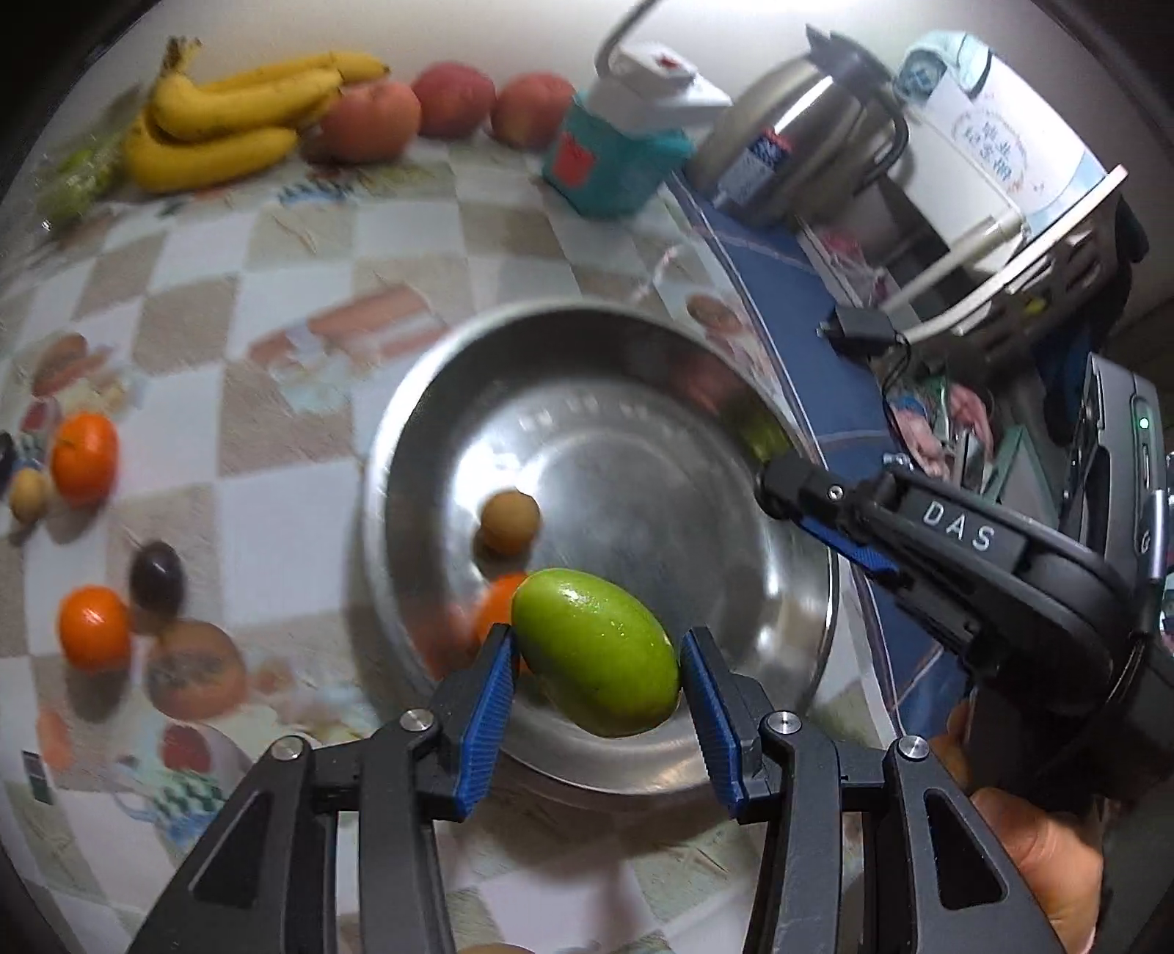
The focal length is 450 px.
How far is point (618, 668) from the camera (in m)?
0.106
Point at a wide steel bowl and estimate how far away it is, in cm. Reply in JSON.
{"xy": [596, 409], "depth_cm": 22.9}
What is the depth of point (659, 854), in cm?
16.6
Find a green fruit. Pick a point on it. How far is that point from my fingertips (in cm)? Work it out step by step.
Where the fingertips would meet: at (593, 634), depth ≈ 13.1 cm
Green fruit: at (596, 650), depth ≈ 10.7 cm
Ahead = object depth − fingertip depth = 10.7 − 13.1 = -2.4 cm
Right of the fingertips ≈ 0.1 cm
Down from the fingertips ≈ -0.2 cm
Total distance = √(ahead² + right² + down²) = √((-2.4)² + 0.1² + (-0.2)²) = 2.4 cm
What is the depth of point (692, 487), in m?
0.241
